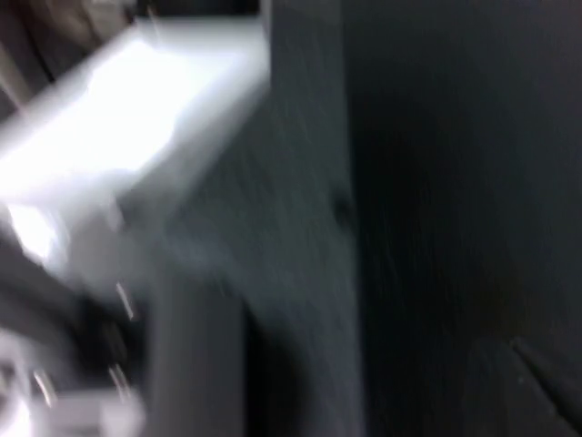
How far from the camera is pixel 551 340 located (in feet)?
1.28

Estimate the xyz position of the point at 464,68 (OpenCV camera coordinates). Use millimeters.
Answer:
(158, -137, 484)

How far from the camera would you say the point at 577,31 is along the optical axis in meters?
0.50

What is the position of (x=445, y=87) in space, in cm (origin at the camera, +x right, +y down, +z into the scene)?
(13.9, -11.8, 47.6)

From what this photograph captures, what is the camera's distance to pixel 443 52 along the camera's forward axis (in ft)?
1.61

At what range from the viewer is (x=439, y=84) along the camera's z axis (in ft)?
1.57

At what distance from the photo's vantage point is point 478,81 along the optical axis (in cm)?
47.9

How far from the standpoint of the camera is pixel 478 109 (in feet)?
1.53

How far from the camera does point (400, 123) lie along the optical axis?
1.520ft

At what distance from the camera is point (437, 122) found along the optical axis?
0.46 metres

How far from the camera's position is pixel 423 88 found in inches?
18.75
